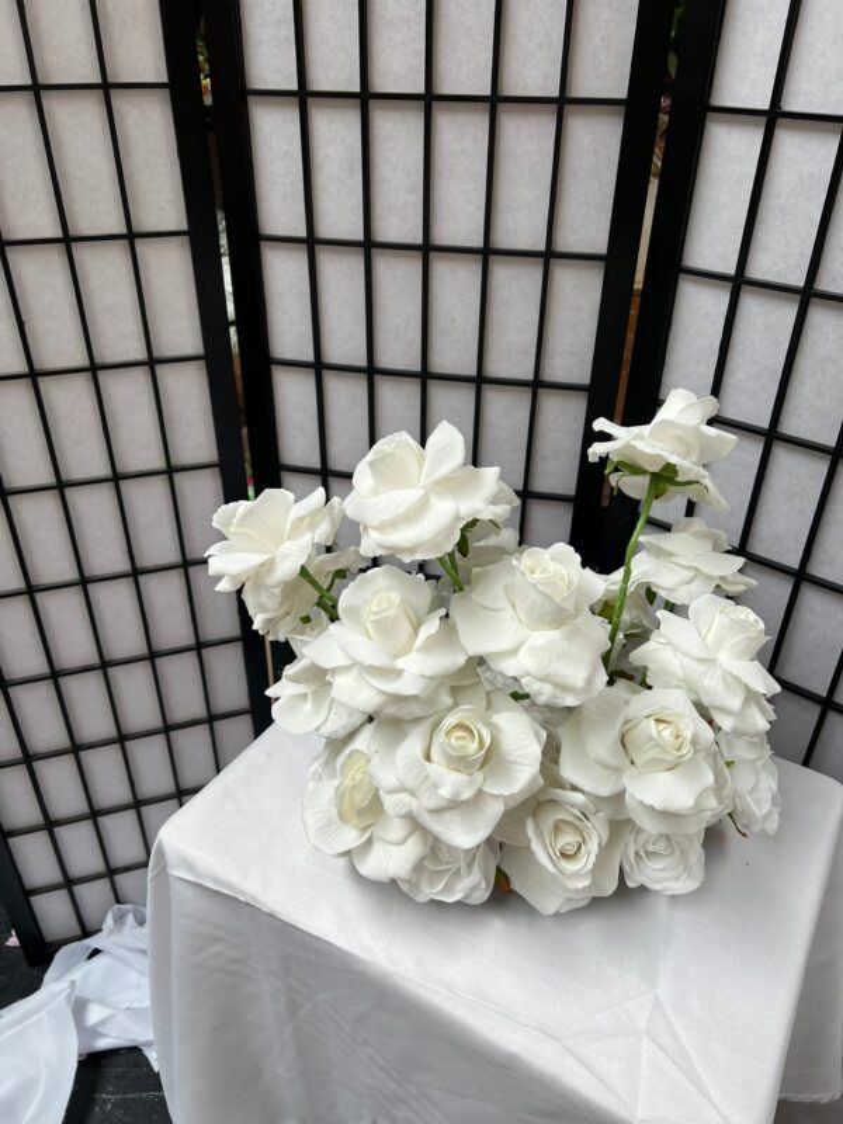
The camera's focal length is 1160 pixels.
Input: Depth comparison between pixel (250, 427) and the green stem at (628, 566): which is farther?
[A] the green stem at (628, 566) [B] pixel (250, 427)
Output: [B]
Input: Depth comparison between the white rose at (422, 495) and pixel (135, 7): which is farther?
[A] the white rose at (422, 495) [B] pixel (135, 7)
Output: [B]
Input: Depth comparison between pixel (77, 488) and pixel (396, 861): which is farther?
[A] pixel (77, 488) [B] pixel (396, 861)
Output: [A]
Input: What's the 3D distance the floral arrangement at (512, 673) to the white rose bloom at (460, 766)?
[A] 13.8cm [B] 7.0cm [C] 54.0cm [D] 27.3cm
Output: [B]
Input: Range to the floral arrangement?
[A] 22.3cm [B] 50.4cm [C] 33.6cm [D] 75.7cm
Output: [D]
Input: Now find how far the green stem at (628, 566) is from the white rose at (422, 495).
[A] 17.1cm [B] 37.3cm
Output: [A]
